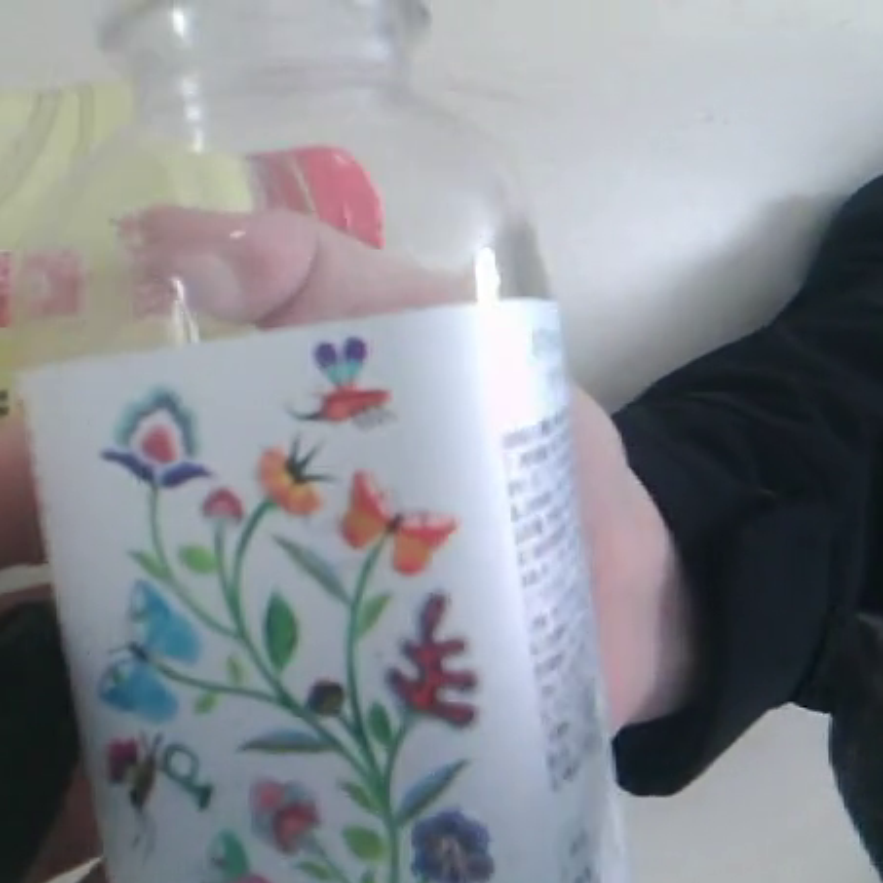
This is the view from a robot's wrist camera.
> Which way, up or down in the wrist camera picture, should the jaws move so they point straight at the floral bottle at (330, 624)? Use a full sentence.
To face the floral bottle at (330, 624) head-on, the arm should shift in its camera frame up.
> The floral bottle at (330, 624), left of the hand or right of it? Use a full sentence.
To center on the floral bottle at (330, 624), the arm must translate left.
